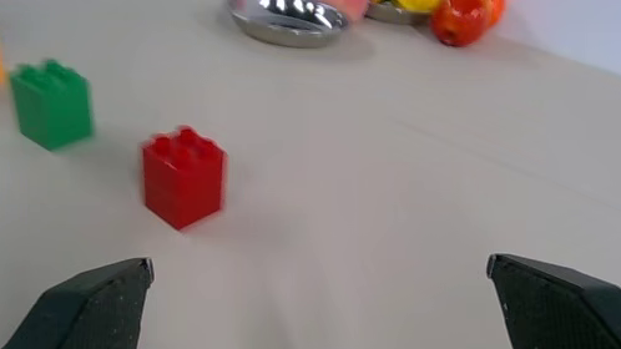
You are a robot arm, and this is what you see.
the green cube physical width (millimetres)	43
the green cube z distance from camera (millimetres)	276
